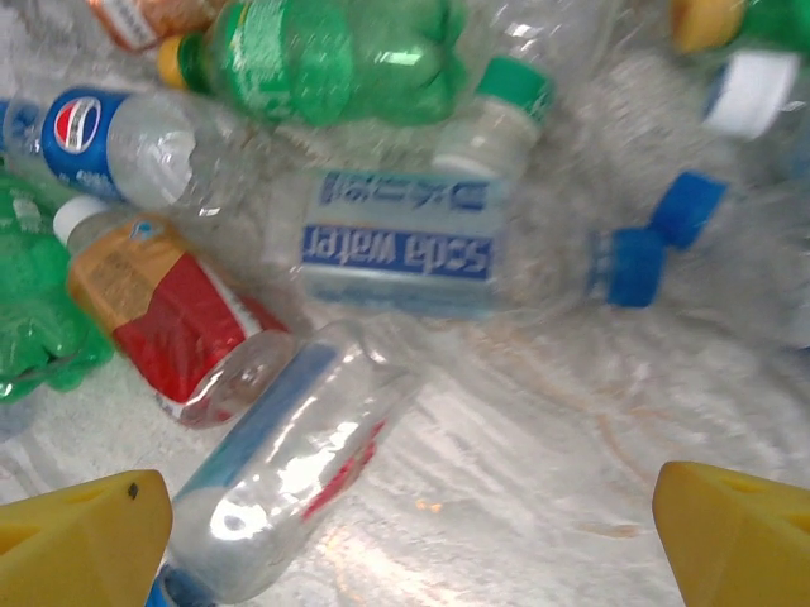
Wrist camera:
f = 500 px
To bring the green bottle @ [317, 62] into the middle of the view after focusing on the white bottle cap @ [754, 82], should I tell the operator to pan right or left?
left
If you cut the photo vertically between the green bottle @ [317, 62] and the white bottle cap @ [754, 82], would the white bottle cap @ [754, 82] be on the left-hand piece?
no
